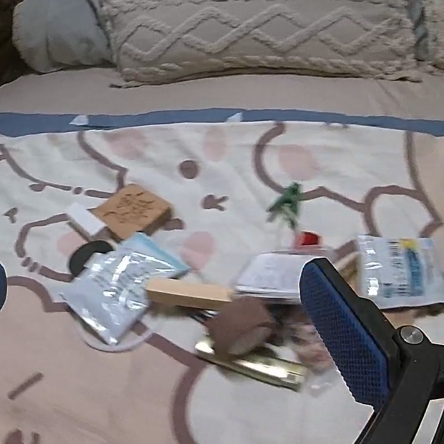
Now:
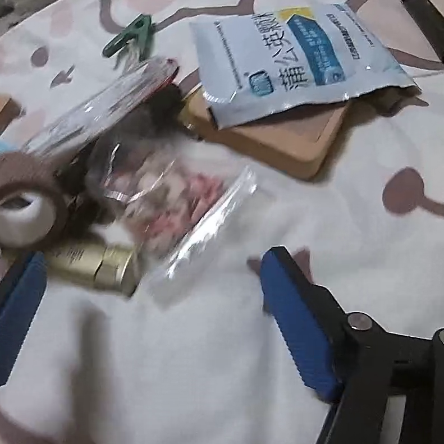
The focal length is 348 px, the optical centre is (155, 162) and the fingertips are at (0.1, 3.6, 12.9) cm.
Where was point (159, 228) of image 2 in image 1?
[324, 358]
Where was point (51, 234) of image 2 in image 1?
[252, 349]
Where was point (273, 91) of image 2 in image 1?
[391, 296]
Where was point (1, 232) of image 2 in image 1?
[234, 349]
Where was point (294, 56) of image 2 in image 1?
[404, 277]
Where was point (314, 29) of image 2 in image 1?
[416, 260]
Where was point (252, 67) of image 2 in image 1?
[385, 279]
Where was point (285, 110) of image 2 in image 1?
[395, 307]
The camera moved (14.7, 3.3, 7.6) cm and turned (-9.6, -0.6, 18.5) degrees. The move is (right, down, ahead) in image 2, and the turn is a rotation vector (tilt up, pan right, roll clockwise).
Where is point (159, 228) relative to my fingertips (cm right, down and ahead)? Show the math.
Match in image 1: (324, 358)
Lens distortion: too large to triangulate
Depth: about 12.7 cm
Right of the camera = (x - centre x) * depth / focal length = (159 - 155) * 12.7 / 348 = 0.1 cm
Down from the camera = (y - centre y) * depth / focal length = (228 - 162) * 12.7 / 348 = 2.4 cm
Offset = (right, down, depth) - fingertips = (0.1, 2.4, 12.7) - (0.1, 3.6, 12.9) = (0.0, -1.2, -0.2) cm
Between the fingers? maybe
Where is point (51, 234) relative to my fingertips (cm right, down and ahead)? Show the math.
Match in image 1: (252, 349)
Lens distortion: too large to triangulate
Depth: about 14.6 cm
Right of the camera: about -4.6 cm
Down from the camera: about 3.2 cm
Offset = (right, down, depth) - fingertips = (-4.6, 3.2, 14.6) - (0.1, 3.6, 12.9) = (-4.7, -0.4, 1.7) cm
Between the fingers? no
